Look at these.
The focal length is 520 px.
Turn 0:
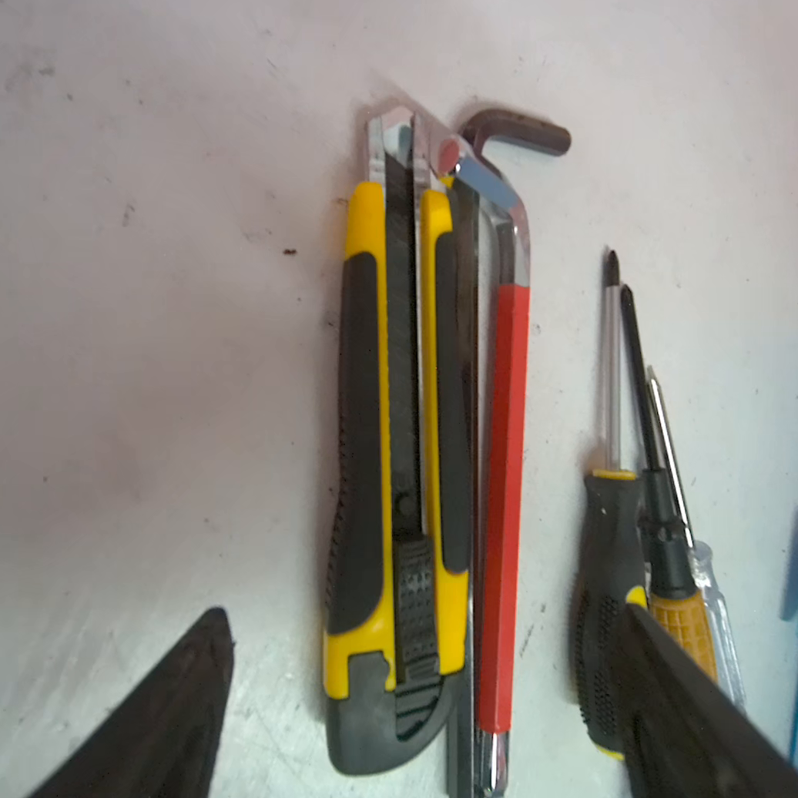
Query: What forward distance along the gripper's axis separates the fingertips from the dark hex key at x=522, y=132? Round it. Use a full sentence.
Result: Along the tool axis, the dark hex key at x=522, y=132 sits beyond the tool tip by 5 inches.
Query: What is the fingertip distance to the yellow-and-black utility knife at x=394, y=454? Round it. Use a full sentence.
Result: From the end effector fingertips to the yellow-and-black utility knife at x=394, y=454 it is 2 inches.
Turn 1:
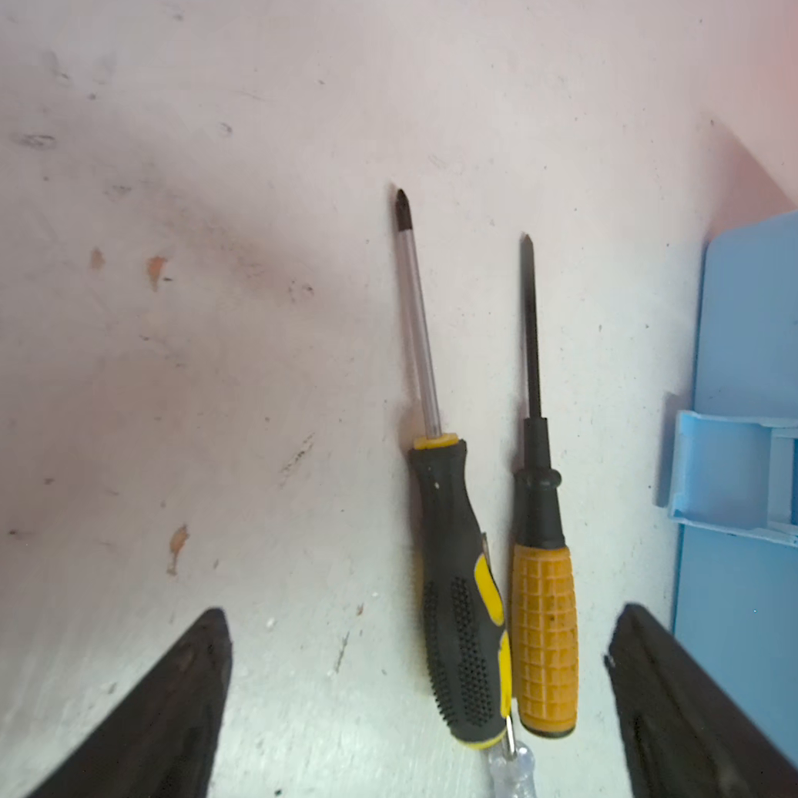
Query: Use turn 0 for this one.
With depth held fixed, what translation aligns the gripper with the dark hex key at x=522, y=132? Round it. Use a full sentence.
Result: Lining the jaws up with the dark hex key at x=522, y=132 requires a translation of 1 inch to the right and 3 inches up.
